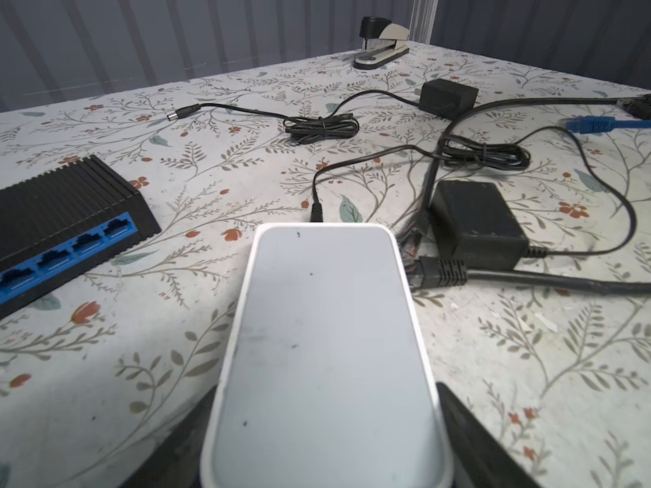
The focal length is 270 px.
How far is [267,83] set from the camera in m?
0.384

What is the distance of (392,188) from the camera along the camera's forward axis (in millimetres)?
205

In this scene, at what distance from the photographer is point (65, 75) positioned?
0.352 metres

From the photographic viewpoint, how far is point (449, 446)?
0.246 feet

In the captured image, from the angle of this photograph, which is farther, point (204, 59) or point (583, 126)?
point (204, 59)

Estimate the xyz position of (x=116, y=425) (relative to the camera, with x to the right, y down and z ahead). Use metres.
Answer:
(-0.075, 0.062, 0.099)

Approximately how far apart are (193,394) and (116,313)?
6.0 centimetres

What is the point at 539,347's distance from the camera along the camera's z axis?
4.71 inches

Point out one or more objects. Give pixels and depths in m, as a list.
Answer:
- white box (317, 321): 0.101 m

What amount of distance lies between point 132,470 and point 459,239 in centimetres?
15.5

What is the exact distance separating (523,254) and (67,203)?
0.240 m

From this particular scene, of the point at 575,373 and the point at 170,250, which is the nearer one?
the point at 575,373

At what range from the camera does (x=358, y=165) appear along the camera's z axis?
8.99 inches

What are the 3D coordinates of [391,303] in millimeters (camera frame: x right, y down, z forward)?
(26, 22, 107)

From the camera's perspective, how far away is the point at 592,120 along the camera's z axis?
269mm

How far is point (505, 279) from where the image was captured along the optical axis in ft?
0.449

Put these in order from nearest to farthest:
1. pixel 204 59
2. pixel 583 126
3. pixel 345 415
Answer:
pixel 345 415 → pixel 583 126 → pixel 204 59

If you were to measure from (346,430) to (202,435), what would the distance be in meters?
0.041
